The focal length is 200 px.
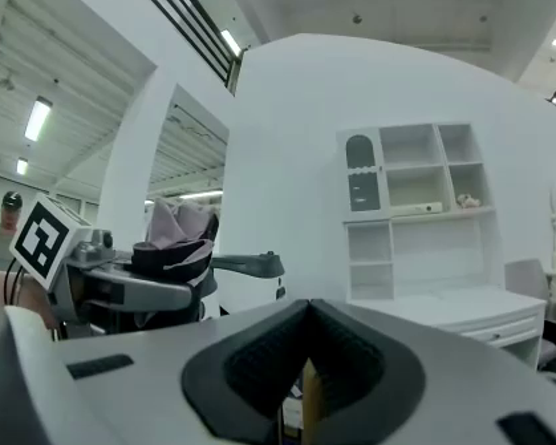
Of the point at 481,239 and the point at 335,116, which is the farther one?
the point at 335,116

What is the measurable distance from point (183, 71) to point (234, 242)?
1.801 meters

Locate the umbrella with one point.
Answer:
[179, 231]

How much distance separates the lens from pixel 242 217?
1866mm

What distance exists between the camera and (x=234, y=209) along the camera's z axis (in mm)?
1924

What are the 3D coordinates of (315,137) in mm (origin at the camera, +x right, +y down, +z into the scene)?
(318, -753, 1652)

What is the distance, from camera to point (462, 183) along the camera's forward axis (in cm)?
100.9

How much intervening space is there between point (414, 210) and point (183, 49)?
2.425m

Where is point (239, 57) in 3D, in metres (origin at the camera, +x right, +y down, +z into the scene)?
(-0.737, -2.743, 2.769)

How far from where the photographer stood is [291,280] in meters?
1.548

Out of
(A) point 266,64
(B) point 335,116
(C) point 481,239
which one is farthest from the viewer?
(A) point 266,64

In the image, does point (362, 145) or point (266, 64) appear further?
point (266, 64)

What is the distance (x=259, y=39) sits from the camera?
281.6 cm

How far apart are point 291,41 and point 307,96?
1138 mm

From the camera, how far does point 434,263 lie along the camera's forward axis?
1143mm

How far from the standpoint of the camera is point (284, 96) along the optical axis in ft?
6.259

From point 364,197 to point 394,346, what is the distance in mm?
1260

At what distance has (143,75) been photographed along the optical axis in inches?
46.34
